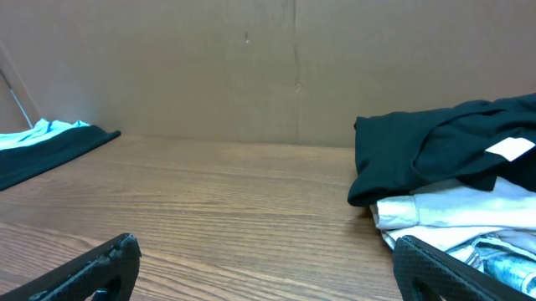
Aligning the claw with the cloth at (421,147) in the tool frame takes 19.0 cm right and 6.5 cm down.
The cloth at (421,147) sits 30.7 cm from the gripper's fingertips.
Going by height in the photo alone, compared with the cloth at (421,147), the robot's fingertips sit lower.
